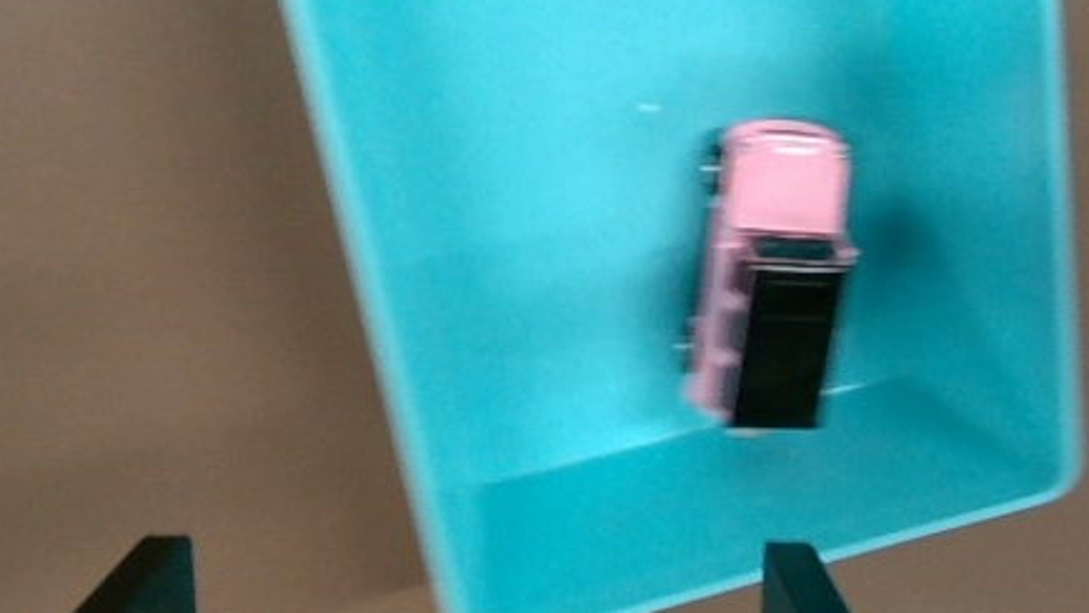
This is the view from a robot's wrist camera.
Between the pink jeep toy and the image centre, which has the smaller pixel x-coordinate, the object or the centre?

The centre

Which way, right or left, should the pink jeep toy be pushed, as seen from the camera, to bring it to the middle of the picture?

Left

